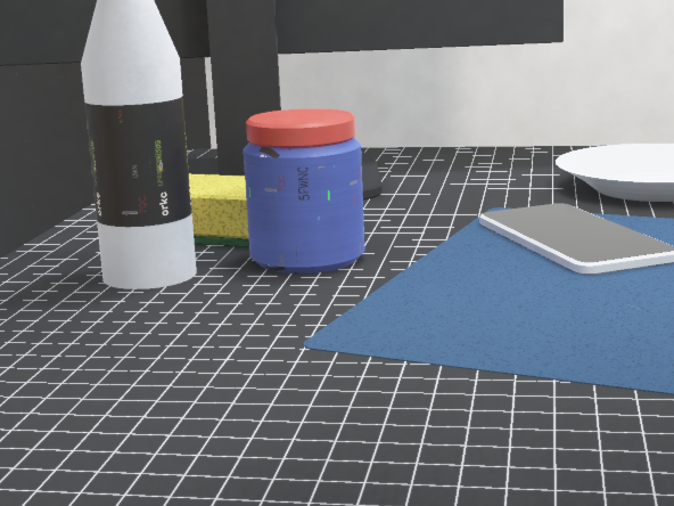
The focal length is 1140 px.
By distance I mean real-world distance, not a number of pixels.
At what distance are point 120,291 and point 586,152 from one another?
17.90 inches

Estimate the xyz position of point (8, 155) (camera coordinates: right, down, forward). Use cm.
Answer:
(-47.0, -13.9, 164.2)

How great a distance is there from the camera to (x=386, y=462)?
46.4 cm

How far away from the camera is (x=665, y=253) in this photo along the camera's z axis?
0.711 meters

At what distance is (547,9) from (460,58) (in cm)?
29.1

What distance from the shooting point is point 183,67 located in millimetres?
1561

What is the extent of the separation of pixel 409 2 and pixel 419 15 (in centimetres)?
1.4

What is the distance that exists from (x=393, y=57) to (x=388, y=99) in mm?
47

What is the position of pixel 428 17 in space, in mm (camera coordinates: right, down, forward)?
(78, -200, 967)

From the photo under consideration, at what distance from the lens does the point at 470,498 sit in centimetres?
43.1

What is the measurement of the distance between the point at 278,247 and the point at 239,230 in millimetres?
80

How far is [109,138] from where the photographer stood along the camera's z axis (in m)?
0.691

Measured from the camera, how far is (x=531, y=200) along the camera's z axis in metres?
0.904

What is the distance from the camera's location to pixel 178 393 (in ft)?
1.789

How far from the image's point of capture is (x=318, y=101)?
1.297 meters

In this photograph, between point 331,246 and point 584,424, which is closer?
point 584,424

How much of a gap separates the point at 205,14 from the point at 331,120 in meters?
0.295

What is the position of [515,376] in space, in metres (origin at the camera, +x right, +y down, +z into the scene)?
(0.086, 0.059, 0.547)

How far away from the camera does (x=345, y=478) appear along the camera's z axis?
1.483ft
